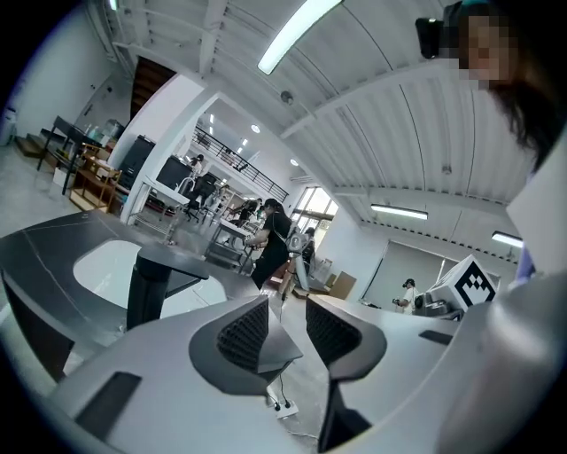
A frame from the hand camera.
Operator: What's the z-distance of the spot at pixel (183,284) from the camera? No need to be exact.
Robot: 19 centimeters
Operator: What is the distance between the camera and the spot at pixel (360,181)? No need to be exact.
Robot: 257 centimeters
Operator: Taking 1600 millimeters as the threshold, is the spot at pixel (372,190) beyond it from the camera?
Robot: Yes
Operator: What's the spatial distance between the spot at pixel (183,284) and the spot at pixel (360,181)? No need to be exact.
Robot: 317 centimeters
